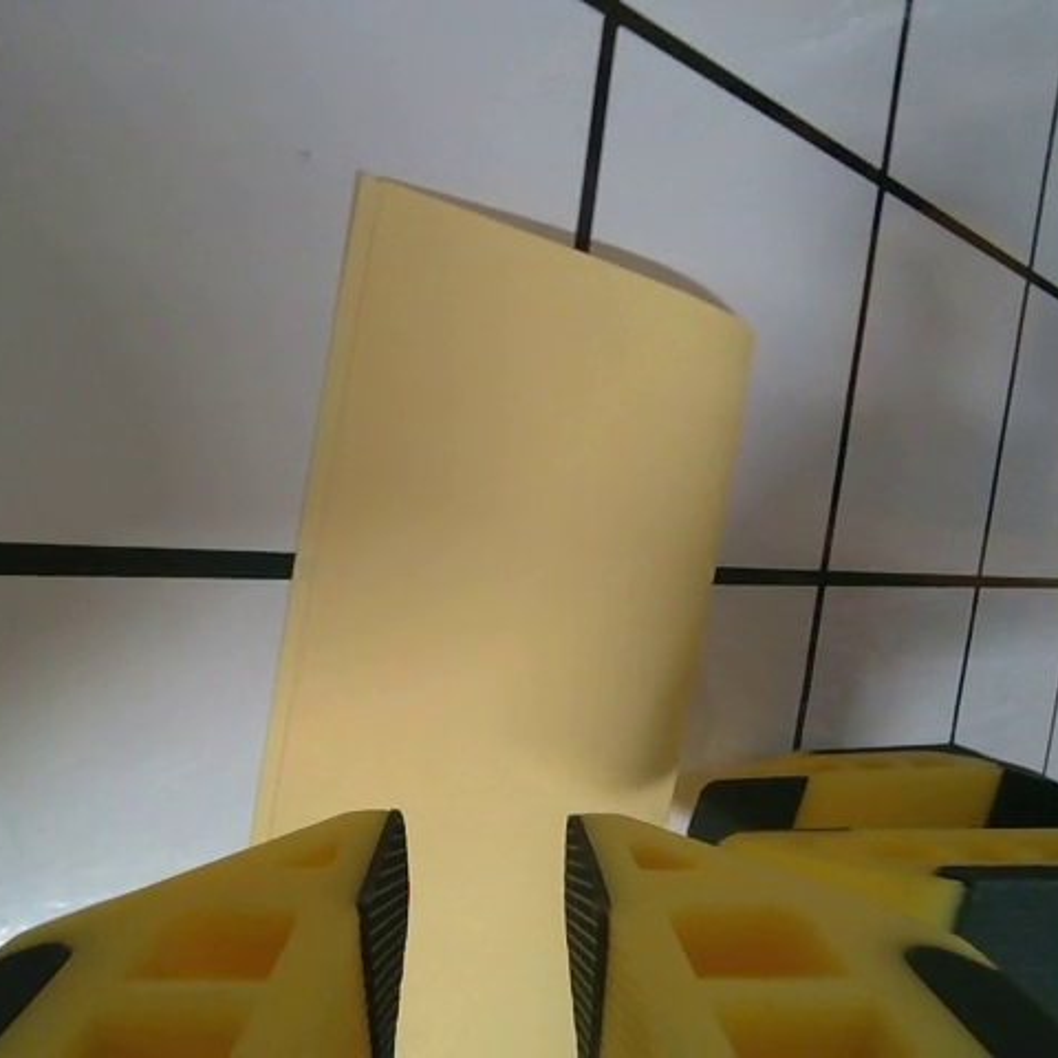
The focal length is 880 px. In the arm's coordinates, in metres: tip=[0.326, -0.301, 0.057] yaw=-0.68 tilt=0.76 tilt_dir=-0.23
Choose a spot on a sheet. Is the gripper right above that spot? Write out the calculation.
Sheet: at (512, 552)
Where the gripper would land: (276, 727)
Gap right in the image ≈ 0.046 m
Gap up in the image ≈ 0.021 m
Image right, in the arm's axes = (cos(yaw), sin(yaw)) = (cos(-0.68), sin(-0.68)) = (0.778, -0.629)
Image up, in the arm's axes = (-sin(yaw), cos(yaw)) = (0.629, 0.778)
Move = gap right × image right + gap up × image up = 0.046 × (0.778, -0.629) + 0.021 × (0.629, 0.778) = (0.049, -0.013) m
New position = tip + move = (0.326, -0.301) + (0.049, -0.013) = (0.375, -0.314) m
Distance to move = √(0.049² + (-0.013)²) = 0.051 m
Lined up (within 0.02 m)? 0.051 ≥ 0.02, so no
